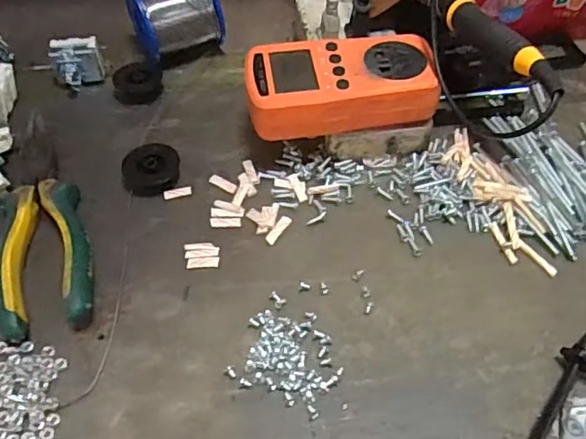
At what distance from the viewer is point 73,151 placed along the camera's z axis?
41.0cm

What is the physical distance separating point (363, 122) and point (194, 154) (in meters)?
0.127

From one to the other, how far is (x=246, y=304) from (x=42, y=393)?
11.7cm

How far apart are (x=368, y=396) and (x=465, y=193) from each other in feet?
0.523

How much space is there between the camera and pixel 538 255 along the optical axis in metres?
0.345

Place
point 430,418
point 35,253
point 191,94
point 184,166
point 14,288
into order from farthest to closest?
point 191,94 > point 184,166 > point 35,253 > point 14,288 > point 430,418

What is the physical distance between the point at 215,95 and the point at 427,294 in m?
0.236

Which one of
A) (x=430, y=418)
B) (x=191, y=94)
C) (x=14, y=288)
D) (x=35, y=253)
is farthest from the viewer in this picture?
(x=191, y=94)

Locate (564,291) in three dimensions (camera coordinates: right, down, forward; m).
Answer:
(0.168, 0.044, 0.332)

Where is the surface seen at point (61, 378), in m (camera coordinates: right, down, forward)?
(-0.126, 0.087, 0.307)

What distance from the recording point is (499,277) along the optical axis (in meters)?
0.340

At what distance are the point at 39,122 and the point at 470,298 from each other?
335 mm

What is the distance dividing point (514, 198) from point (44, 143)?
0.334 meters

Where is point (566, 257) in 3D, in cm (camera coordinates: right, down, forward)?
(17.6, 2.4, 34.5)

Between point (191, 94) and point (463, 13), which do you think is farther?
point (191, 94)

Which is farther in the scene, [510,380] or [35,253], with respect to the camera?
[35,253]

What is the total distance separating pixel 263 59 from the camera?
37.5cm

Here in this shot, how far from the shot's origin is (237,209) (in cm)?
37.5

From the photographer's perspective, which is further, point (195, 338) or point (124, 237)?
point (124, 237)

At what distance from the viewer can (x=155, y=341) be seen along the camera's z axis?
0.321 m

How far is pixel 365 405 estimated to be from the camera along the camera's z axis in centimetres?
29.3

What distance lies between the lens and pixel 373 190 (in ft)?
1.258

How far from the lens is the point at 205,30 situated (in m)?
0.462
